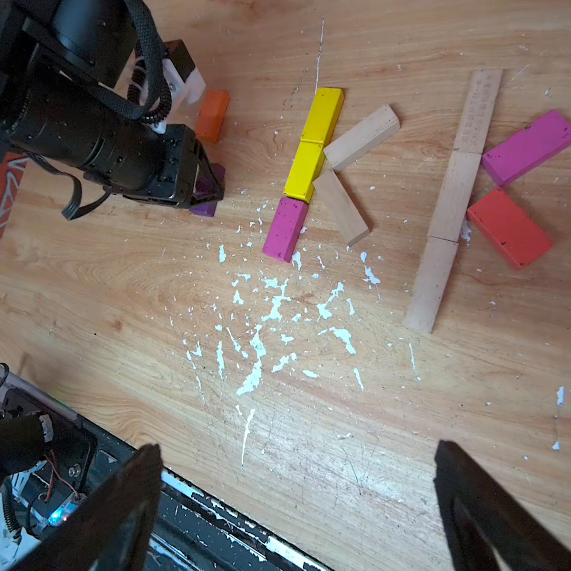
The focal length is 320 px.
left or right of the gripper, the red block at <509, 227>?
right

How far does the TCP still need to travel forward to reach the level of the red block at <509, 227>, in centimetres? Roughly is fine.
19

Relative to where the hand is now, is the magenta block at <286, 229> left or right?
left

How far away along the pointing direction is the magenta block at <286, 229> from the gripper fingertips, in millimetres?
260

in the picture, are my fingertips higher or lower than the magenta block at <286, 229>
lower

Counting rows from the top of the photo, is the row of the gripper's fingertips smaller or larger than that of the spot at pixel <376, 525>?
smaller

